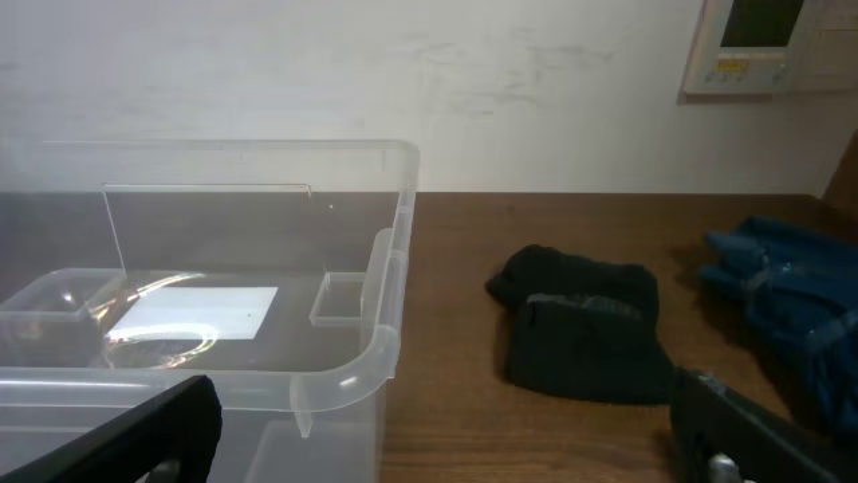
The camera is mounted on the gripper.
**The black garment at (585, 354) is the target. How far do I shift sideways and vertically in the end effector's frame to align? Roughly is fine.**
Move 112 mm right and 130 mm down.

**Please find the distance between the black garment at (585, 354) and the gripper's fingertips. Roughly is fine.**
Around 245 mm, I'd say.

